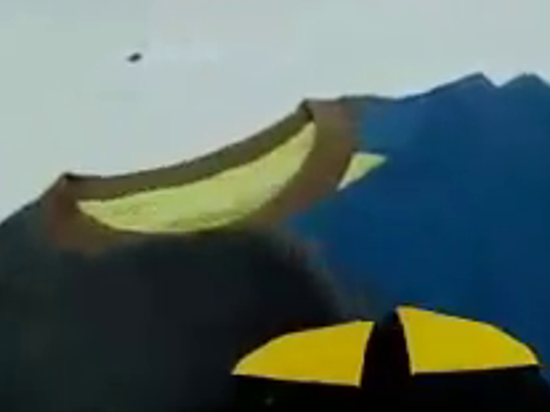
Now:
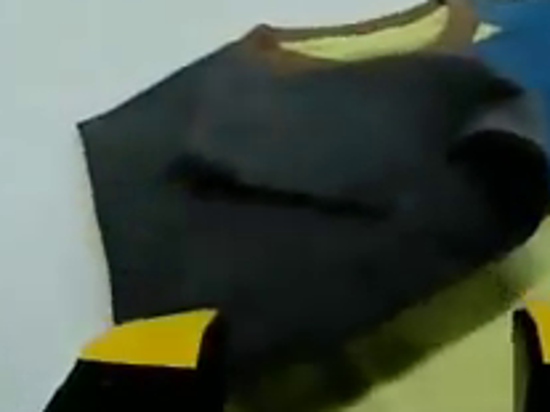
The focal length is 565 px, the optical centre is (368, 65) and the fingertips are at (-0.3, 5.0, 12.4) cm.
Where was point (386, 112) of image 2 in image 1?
[191, 331]
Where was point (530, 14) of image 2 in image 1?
[434, 125]
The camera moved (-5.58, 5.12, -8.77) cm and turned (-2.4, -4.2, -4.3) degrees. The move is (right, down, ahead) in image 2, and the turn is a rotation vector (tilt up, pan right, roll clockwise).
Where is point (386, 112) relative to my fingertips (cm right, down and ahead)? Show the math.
Same point in image 1: (191, 331)
Lens distortion: too large to triangulate
Estimated depth ≈ 23.4 cm
Right of the camera = (x − centre x) × depth / focal length = (386 − 368) × 23.4 / 565 = 0.7 cm
Down from the camera = (y − centre y) × depth / focal length = (112 − 65) × 23.4 / 565 = 1.9 cm
From the fingertips = (right, down, depth) − fingertips = (0.7, 1.9, 23.4) − (-0.3, 5.0, 12.4) = (1.0, -3.1, 11.0) cm
Between the fingers? no
